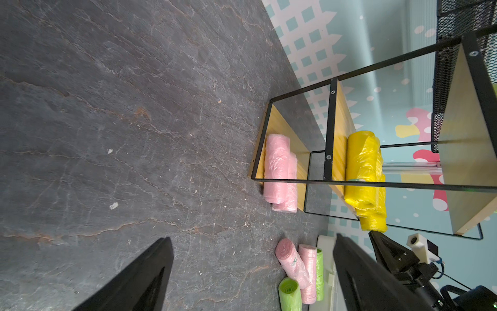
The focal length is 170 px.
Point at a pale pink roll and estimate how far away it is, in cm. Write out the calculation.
Pixel: (292, 264)
Endpoints: (280, 240), (304, 288)
Size in the image = √((304 − 280)² + (288 − 240)²) = 54 px
Actual size ≈ 13.9 cm
Depth = focal length × actual size ÷ size in the image = 170 × 13.9 ÷ 54 = 43.8 cm
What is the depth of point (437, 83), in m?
0.370
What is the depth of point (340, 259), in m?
0.084
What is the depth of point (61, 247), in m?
0.168
